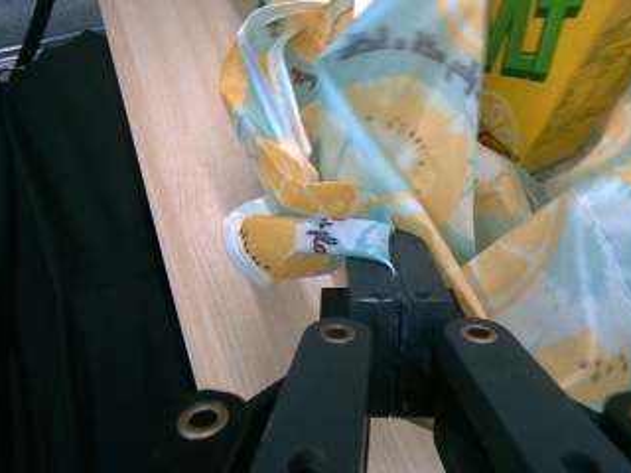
### Say whether the carton near [566, 67] is located less than 20 centimetres from the camera that shot this. (yes/no)
yes

### From the camera, how far is the spot at [75, 109]?
30.9 centimetres

### The spot at [383, 109] — depth?
10.4 centimetres

### From the camera, how far is the spot at [365, 337]?
7.0 centimetres

